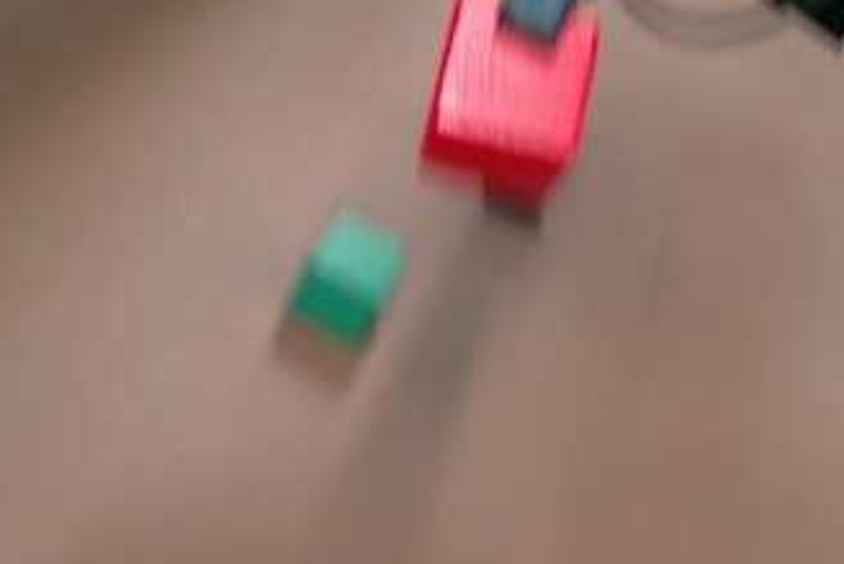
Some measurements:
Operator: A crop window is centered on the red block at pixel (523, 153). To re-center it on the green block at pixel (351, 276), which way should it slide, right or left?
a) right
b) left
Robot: b
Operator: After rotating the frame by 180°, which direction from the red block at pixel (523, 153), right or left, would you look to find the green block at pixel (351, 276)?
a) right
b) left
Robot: a
